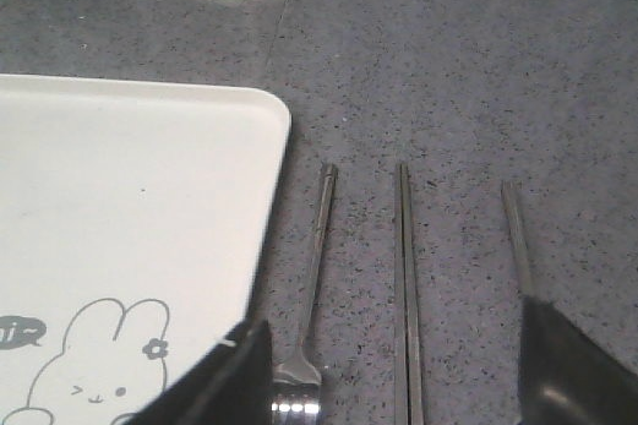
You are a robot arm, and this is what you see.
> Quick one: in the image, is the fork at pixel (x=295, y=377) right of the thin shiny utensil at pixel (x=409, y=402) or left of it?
left
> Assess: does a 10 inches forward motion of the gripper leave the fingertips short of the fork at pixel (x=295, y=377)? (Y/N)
N
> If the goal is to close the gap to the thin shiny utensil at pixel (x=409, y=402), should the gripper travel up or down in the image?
down
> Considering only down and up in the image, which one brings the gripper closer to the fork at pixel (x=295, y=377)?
down
